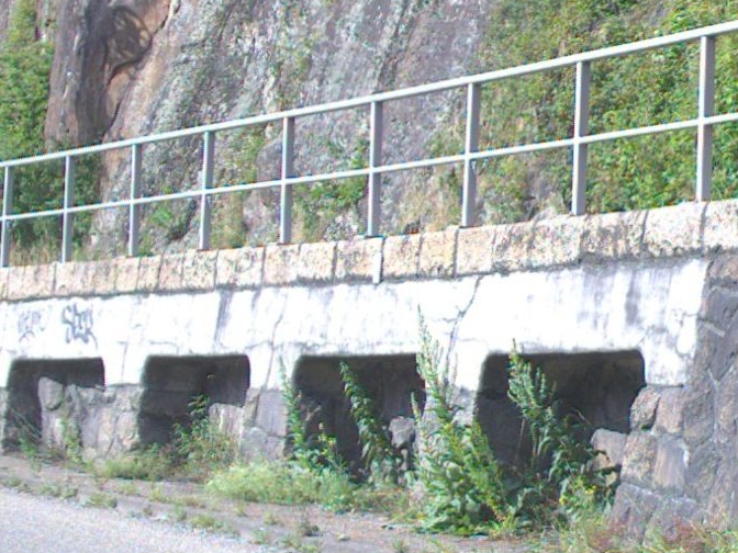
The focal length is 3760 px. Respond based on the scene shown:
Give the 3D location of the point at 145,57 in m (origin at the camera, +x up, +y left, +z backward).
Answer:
(3.41, 3.49, -59.54)

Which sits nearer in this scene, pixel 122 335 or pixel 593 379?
pixel 593 379

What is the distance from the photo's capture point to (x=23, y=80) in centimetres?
6430

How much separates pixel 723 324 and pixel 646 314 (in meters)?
1.23

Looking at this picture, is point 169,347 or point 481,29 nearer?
point 169,347

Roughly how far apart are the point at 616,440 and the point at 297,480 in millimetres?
4113

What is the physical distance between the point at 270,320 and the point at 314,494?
7.88 ft

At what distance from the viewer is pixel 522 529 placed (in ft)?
80.9

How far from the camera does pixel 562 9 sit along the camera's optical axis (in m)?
44.3

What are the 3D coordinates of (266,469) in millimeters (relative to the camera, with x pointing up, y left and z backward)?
(-1489, 798, -29280)

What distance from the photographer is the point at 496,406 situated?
82.6 feet

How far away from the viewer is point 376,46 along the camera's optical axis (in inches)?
1989

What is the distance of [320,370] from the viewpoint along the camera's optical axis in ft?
94.3

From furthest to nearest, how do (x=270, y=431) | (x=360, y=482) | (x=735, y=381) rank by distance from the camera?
1. (x=270, y=431)
2. (x=360, y=482)
3. (x=735, y=381)

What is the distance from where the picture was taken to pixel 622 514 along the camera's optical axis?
893 inches

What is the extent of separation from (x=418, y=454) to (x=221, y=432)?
4.56m

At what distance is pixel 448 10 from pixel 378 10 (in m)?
2.06

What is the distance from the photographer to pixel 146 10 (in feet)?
195

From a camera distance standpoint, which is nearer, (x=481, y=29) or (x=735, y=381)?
(x=735, y=381)

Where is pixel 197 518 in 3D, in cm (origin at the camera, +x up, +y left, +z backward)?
(-179, 127, -2802)

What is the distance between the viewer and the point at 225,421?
106 ft

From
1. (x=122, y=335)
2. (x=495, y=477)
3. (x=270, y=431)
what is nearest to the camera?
(x=495, y=477)

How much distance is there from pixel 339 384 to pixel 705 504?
767 cm
